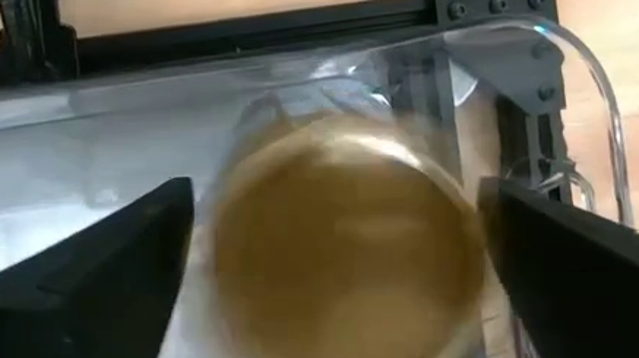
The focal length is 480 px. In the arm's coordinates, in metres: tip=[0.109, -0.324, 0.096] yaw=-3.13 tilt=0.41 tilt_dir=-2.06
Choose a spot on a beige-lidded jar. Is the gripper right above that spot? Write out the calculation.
Beige-lidded jar: at (342, 234)
Spot straight below the gripper: (338, 197)
Gap right in the image: about 0.001 m
Gap up in the image: about -0.008 m
Image right, in the arm's axes = (cos(yaw), sin(yaw)) = (cos(-3.13), sin(-3.13)) = (-1.000, -0.012)
Image up, in the arm's axes = (-sin(yaw), cos(yaw)) = (0.012, -1.000)
Move = gap right * image right + gap up * image up = 0.001 * (-1.000, -0.012) + (-0.008) * (0.012, -1.000) = (-0.001, 0.008) m
Goal = tip + move = (0.109, -0.324) + (-0.001, 0.008) = (0.108, -0.316) m
Length of the move = sqrt((-0.001)^2 + 0.008^2) = 0.008 m
Lined up (within 0.02 m)? 0.008 < 0.02, so yes
